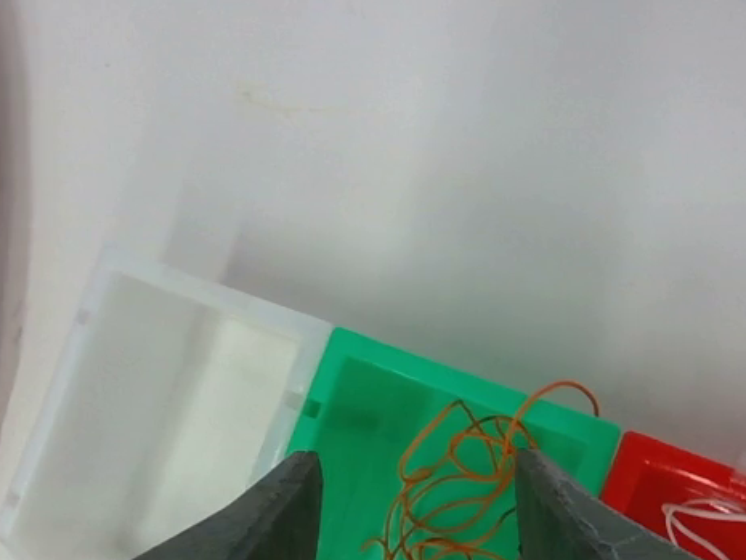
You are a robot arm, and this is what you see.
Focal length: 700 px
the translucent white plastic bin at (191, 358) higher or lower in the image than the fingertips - Higher.
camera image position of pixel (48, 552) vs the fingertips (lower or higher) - Lower.
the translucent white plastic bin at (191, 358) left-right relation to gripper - Left.
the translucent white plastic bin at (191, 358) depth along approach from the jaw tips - 6.8 in.
